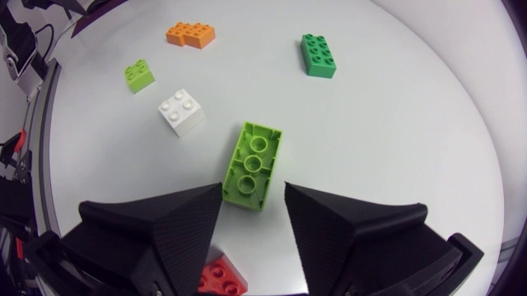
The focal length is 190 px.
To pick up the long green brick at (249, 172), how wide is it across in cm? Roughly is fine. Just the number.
3
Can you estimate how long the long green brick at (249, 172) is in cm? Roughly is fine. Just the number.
6
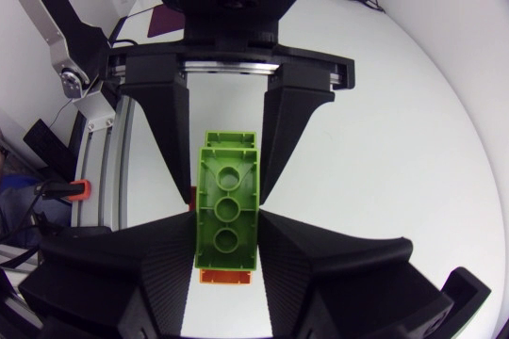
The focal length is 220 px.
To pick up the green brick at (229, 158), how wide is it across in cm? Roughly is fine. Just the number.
3
